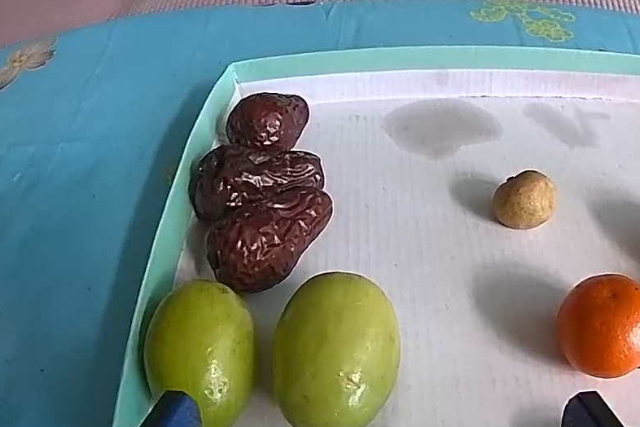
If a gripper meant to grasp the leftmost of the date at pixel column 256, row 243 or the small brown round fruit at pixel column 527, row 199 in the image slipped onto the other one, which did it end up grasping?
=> the small brown round fruit
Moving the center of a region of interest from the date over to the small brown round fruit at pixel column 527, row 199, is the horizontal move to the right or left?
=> right
